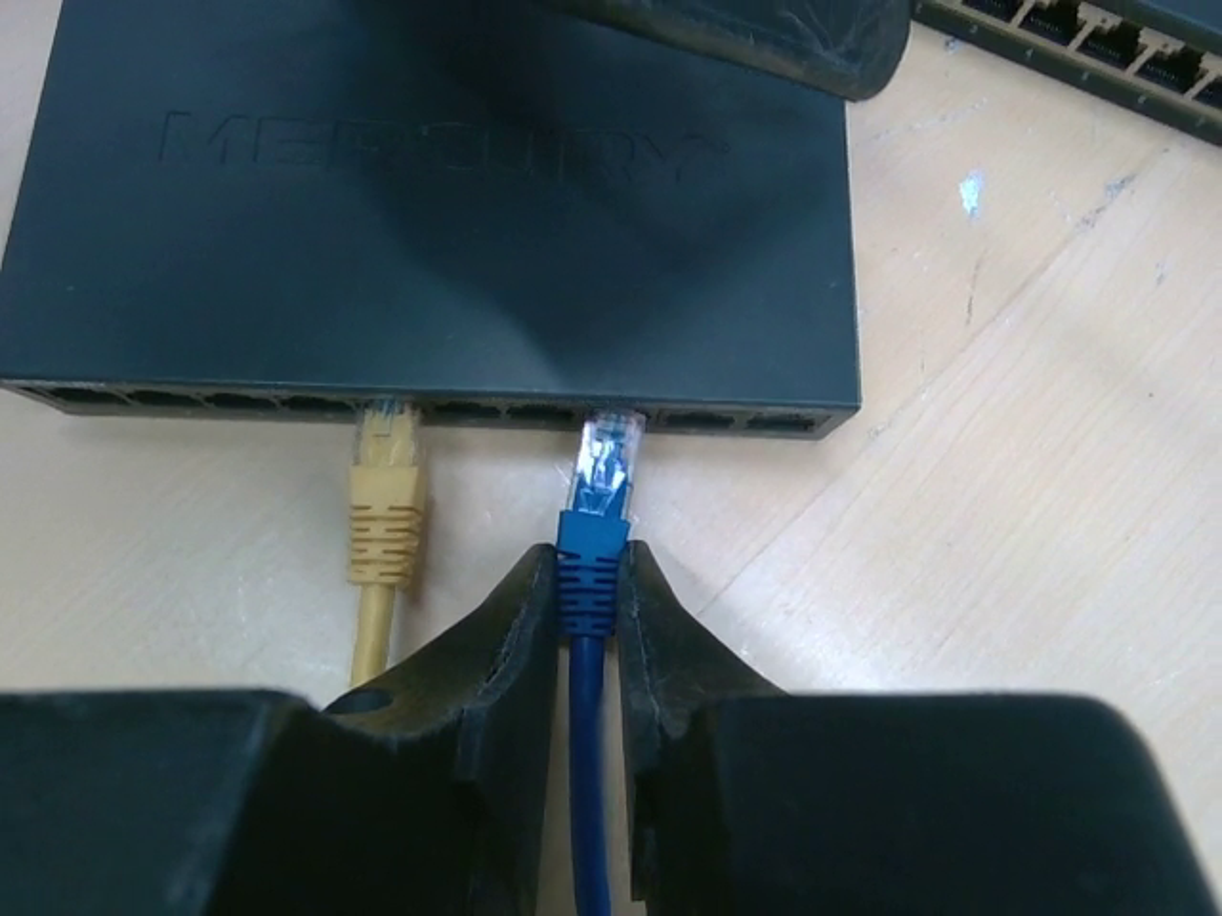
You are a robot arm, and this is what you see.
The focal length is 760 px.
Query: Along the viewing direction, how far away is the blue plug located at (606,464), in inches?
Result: 5.7in
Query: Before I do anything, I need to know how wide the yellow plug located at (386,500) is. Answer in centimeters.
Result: 1.3cm
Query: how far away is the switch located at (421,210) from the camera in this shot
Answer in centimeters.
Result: 14.5cm
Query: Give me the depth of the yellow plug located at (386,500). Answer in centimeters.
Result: 13.9cm
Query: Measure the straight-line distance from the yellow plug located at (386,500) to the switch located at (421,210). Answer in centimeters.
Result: 5.6cm
